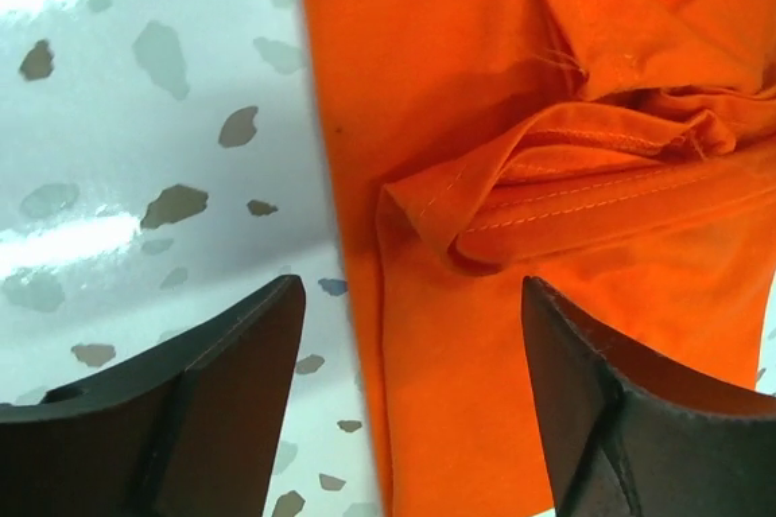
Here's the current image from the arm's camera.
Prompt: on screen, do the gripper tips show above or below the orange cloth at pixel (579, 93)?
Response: below

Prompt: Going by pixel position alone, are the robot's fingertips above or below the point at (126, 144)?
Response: below

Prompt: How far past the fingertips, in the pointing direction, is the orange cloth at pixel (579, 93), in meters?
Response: 0.049 meters

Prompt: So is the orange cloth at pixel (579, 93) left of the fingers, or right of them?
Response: right

